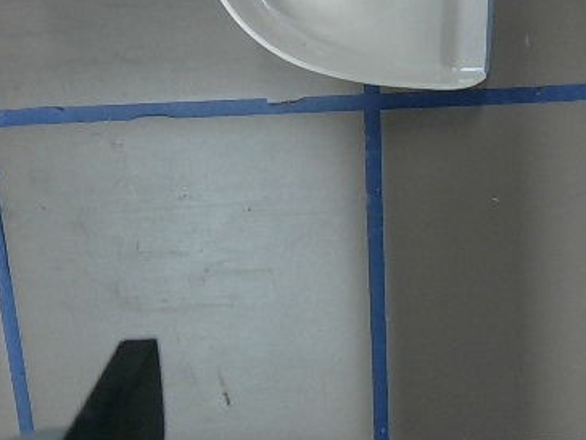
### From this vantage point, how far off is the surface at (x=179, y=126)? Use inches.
18.2

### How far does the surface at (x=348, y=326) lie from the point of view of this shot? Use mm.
480

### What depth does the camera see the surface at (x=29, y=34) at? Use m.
0.459

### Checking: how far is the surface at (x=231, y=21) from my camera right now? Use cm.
44.7

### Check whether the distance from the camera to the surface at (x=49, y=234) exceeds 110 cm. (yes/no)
No

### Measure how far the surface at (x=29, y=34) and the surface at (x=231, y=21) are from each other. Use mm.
125

